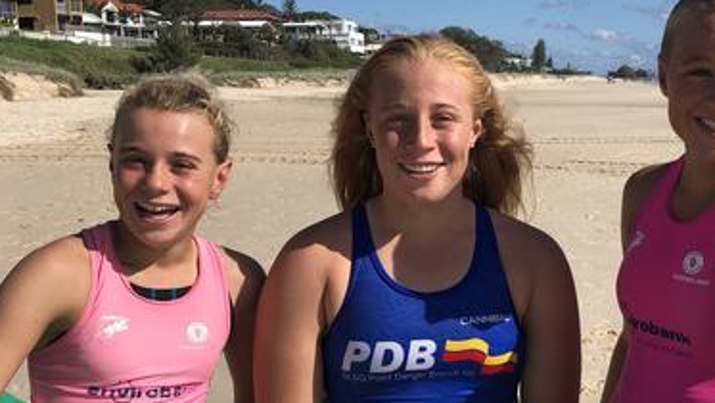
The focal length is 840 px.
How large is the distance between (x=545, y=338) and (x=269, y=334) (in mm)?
556

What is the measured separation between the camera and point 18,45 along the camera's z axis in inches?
1431

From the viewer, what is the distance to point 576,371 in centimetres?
174

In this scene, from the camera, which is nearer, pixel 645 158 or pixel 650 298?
pixel 650 298

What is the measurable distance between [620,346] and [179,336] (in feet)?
3.32

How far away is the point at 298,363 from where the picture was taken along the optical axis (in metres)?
1.65

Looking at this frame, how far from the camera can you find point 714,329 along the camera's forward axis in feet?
4.78

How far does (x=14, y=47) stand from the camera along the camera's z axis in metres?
35.7

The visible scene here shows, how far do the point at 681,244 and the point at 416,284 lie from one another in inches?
20.1

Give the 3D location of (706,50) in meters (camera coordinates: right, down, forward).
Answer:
(0.60, -0.26, 1.39)

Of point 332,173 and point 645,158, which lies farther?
point 645,158

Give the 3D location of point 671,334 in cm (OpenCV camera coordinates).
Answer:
(59, 25, 154)

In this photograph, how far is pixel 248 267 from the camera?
2.06 meters

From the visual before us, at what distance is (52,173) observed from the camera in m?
10.3

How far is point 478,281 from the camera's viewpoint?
166cm

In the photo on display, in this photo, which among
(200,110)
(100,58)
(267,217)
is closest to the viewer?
(200,110)

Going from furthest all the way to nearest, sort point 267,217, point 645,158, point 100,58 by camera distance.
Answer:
point 100,58 > point 645,158 > point 267,217

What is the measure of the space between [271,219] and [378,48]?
581cm

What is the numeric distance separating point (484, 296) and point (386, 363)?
0.76ft

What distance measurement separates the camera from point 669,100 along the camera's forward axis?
1.50 m

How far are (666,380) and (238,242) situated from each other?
5405mm

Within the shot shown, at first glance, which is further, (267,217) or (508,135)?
(267,217)

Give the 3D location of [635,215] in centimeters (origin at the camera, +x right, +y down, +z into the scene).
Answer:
(60, 3, 176)
